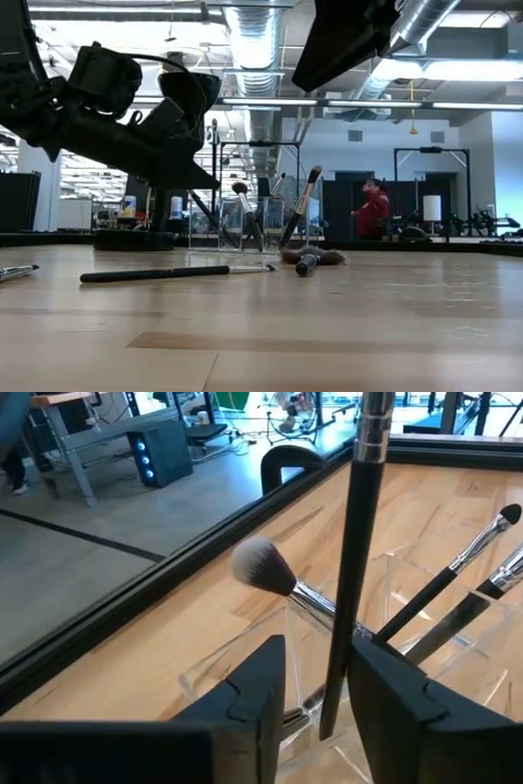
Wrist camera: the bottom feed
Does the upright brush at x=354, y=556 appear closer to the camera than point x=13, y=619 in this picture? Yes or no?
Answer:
Yes.
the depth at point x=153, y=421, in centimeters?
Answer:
314.3 centimeters.
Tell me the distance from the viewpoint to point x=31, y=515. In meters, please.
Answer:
3.055 meters.
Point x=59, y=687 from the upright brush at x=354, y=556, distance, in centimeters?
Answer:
24.7 centimeters.
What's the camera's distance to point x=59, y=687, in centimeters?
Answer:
25.1 centimeters.
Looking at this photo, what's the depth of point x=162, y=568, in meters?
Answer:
0.337 meters.
